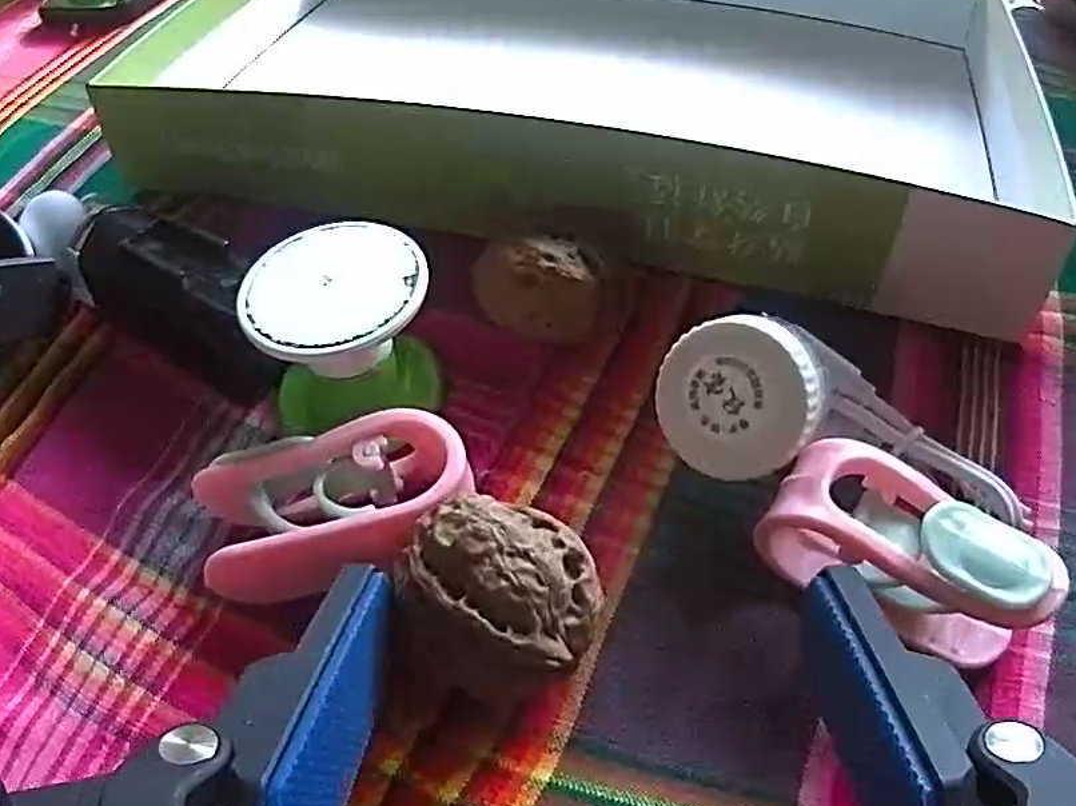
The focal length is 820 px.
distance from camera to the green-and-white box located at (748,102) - 227 mm
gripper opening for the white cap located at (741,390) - 28 mm
